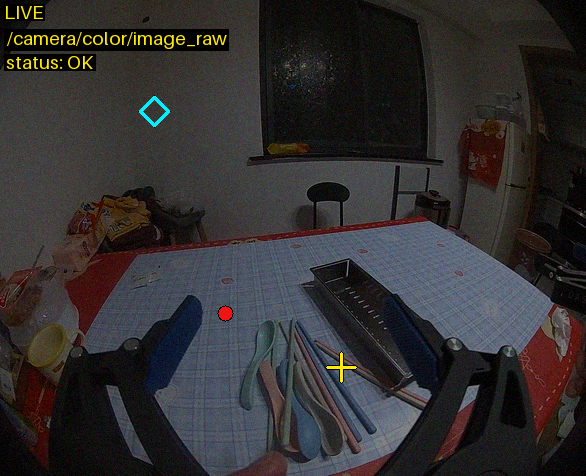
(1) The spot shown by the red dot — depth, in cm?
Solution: About 39cm.
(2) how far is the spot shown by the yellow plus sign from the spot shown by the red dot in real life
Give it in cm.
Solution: About 23cm.
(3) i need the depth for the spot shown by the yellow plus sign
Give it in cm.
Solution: About 27cm.
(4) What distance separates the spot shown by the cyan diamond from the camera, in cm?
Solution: About 102cm.
